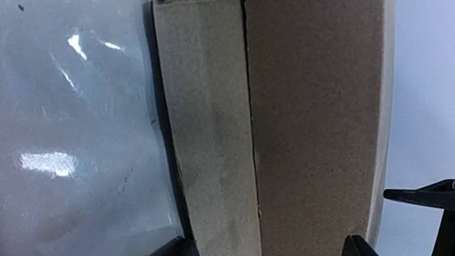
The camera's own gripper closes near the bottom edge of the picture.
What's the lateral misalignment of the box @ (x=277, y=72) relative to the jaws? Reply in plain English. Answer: 0.3 centimetres to the right or so.
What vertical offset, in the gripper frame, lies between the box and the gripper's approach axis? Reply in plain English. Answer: Around 4.2 centimetres up, I think.
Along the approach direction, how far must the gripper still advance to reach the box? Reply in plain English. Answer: That'd be 4.6 centimetres.
